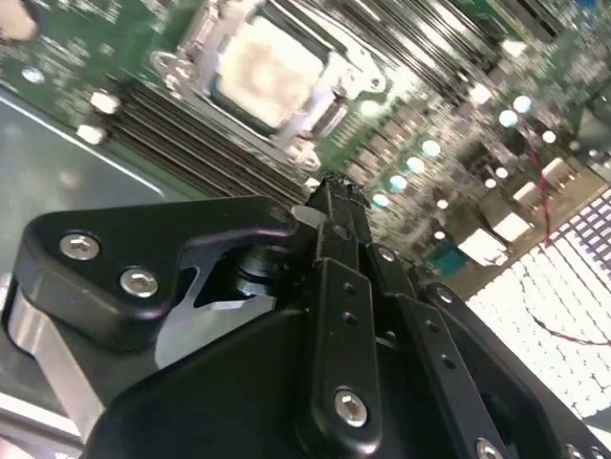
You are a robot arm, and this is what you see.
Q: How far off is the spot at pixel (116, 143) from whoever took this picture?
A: Approximately 23.2 cm.
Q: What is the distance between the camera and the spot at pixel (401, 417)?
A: Close to 7.3 cm.
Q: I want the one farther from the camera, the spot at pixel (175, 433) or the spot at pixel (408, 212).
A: It would be the spot at pixel (408, 212).
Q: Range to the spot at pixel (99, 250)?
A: Its depth is about 7.2 cm.
